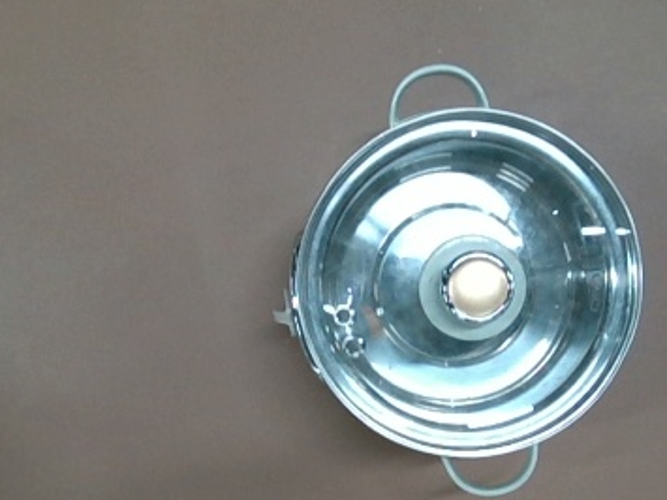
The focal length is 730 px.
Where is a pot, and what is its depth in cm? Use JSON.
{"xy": [461, 301], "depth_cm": 46.2}
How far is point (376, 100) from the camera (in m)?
0.627
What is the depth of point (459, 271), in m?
0.460
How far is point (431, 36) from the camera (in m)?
0.622
